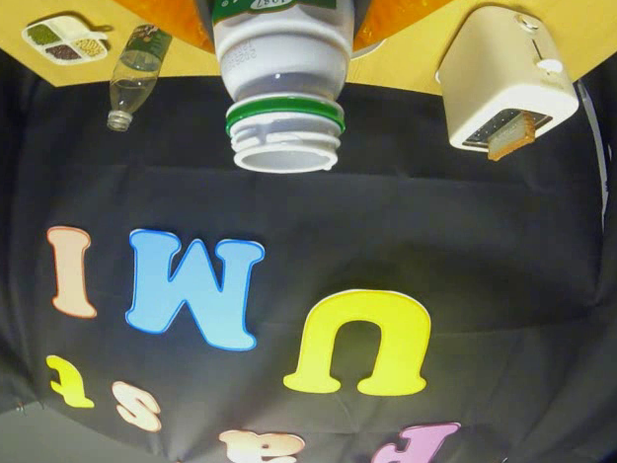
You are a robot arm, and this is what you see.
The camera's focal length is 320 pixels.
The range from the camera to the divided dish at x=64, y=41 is 347 mm.
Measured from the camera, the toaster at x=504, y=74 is 274 mm away.
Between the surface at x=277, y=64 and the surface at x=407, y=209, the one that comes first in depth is the surface at x=277, y=64.
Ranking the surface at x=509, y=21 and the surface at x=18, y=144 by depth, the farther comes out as the surface at x=18, y=144.
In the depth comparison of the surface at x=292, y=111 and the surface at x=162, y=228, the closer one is the surface at x=292, y=111.
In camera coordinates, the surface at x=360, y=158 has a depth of 664 mm.
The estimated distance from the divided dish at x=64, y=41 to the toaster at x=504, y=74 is 681 mm.
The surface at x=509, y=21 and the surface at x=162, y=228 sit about 801 mm from each other.
